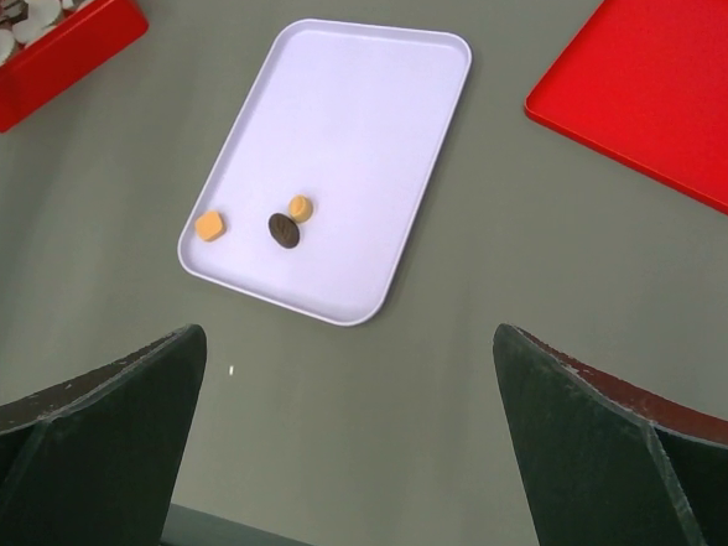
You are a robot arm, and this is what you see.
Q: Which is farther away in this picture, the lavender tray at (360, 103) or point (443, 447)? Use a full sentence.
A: Of the lavender tray at (360, 103) and point (443, 447), the one farther from the camera is the lavender tray at (360, 103).
